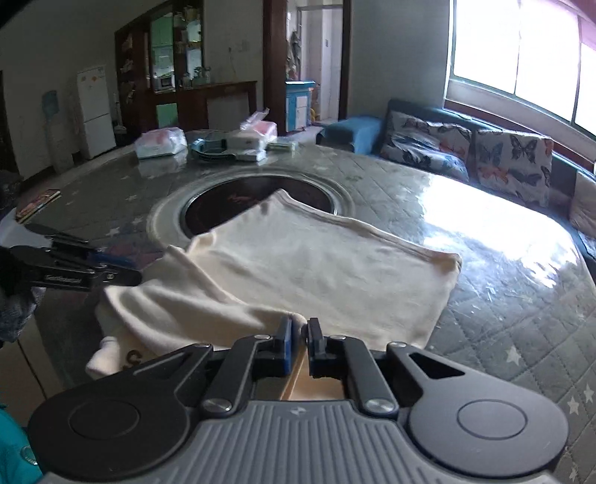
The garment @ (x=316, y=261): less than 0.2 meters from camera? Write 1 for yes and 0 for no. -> 0
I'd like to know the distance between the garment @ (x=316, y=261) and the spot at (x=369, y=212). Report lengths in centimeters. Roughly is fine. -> 15 centimeters.
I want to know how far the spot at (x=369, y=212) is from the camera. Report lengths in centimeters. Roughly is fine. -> 40 centimeters.
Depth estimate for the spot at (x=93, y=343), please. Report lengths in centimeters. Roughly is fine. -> 20 centimeters.
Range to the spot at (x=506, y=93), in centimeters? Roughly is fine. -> 168 centimeters.
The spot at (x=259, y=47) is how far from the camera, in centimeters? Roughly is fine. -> 201 centimeters.
